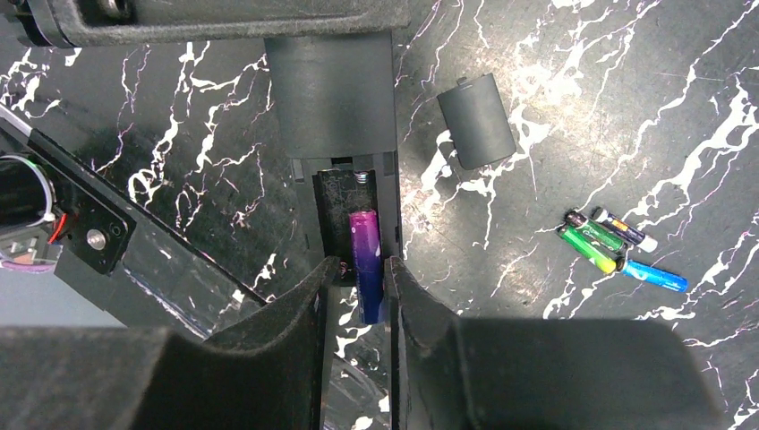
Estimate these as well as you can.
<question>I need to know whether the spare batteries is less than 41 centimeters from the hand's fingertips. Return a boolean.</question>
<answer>true</answer>
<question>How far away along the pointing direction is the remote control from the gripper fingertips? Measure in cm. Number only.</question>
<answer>2.2</answer>
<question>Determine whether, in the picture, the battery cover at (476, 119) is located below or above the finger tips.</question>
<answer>above</answer>
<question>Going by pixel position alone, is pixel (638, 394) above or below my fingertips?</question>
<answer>below</answer>
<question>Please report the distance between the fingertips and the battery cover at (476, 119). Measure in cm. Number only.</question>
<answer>15.6</answer>
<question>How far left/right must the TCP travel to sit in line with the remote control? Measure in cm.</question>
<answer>left: 0.7</answer>
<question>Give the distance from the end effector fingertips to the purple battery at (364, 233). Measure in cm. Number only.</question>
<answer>1.9</answer>
